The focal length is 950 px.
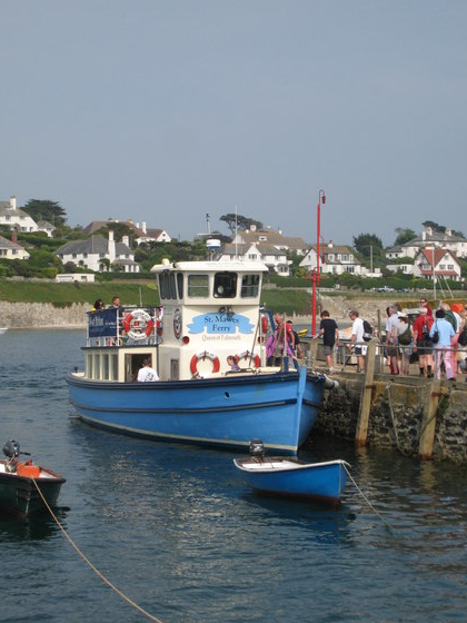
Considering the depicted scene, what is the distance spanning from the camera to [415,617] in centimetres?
1466

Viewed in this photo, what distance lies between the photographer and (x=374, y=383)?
26.9 m

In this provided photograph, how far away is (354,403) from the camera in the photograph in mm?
28576

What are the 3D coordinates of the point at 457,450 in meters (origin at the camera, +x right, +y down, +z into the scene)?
(5.62, 3.47, 23.88)

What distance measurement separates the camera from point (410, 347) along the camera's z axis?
2584 centimetres

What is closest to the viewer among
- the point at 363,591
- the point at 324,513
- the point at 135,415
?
the point at 363,591

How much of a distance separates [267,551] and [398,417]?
9.08m

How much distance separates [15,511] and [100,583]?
15.7 feet

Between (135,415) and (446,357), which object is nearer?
(446,357)

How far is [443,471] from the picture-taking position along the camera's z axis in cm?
2369

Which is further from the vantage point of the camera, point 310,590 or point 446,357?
point 446,357

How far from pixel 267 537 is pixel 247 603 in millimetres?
3432

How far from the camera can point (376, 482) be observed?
76.0 feet

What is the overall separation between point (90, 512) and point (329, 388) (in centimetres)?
966

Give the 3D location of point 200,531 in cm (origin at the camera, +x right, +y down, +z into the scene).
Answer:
(-66, 445, 1936)

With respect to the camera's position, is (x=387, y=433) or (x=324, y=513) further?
(x=387, y=433)

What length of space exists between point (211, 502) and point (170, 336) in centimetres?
893

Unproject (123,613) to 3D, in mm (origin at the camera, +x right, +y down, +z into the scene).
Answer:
(-1718, 4735, 14985)

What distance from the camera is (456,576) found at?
53.6 feet

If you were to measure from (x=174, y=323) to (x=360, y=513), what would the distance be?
10575 mm

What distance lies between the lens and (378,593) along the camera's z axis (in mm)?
15637

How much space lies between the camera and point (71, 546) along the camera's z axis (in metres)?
18.4

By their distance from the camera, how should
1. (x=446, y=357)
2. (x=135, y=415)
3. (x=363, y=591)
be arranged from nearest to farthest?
(x=363, y=591) → (x=446, y=357) → (x=135, y=415)
